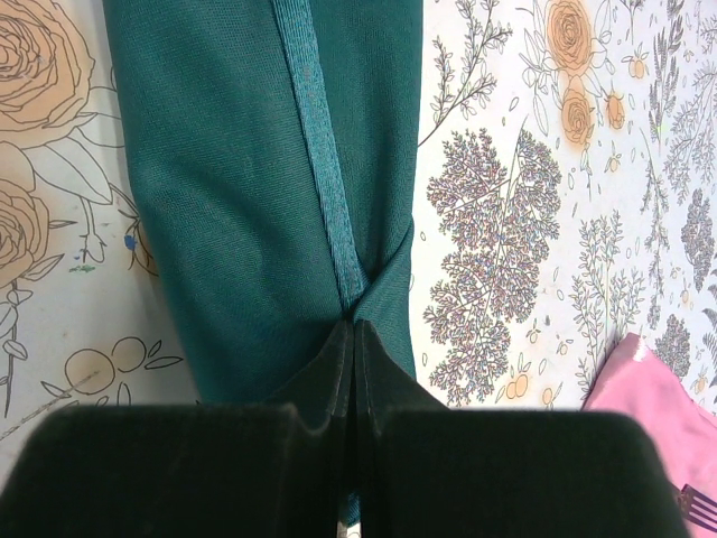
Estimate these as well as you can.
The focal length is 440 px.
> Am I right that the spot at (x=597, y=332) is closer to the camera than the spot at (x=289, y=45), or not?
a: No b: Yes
a
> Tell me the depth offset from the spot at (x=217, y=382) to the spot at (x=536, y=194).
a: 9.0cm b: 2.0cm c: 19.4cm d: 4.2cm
a
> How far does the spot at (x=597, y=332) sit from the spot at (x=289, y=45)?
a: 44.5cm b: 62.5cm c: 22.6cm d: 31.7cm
c
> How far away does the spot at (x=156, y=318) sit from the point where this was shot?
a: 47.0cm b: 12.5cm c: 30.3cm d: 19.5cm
b
